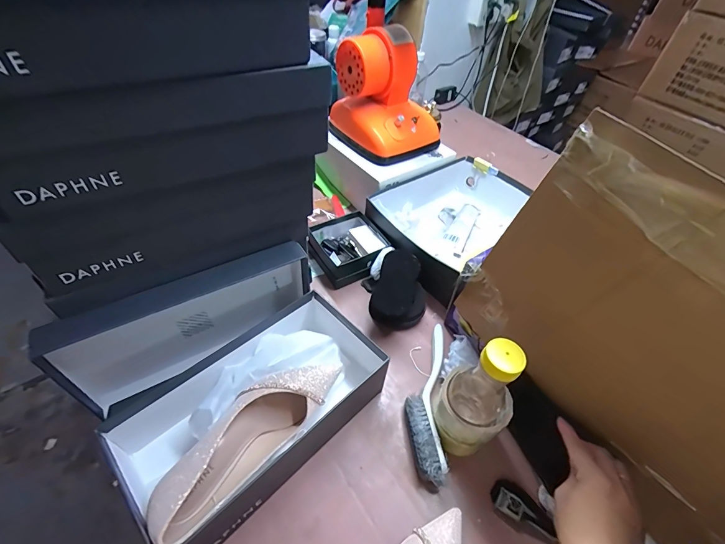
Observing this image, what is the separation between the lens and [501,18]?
1141 mm

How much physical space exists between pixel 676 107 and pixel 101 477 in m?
2.487

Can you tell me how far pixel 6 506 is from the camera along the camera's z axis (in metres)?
0.913

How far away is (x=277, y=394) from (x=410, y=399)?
17.9cm

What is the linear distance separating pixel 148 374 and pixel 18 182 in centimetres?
31.3

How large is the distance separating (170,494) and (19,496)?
1.027 meters

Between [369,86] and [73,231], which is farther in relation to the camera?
[369,86]

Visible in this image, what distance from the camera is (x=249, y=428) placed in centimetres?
41.5

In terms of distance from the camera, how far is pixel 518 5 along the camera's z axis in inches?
45.22

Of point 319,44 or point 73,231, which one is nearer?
point 73,231

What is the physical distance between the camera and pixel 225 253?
1.457 feet

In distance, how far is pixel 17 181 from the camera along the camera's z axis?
26.7 centimetres

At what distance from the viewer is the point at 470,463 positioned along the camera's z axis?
1.490 feet

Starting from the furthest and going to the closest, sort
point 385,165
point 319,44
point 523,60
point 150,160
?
point 523,60, point 319,44, point 385,165, point 150,160

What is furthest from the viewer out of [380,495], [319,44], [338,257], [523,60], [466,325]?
[523,60]

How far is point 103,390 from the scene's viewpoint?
466mm

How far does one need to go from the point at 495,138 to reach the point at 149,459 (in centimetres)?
126.1

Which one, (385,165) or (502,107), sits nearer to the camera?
(385,165)

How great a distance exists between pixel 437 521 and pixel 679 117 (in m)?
1.938

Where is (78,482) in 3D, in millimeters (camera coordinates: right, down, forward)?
(-778, 576, 955)

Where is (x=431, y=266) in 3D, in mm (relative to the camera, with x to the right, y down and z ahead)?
(128, -10, 650)

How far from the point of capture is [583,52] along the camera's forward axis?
1535 millimetres

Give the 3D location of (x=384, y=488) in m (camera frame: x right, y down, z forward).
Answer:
(0.027, 0.263, 0.424)
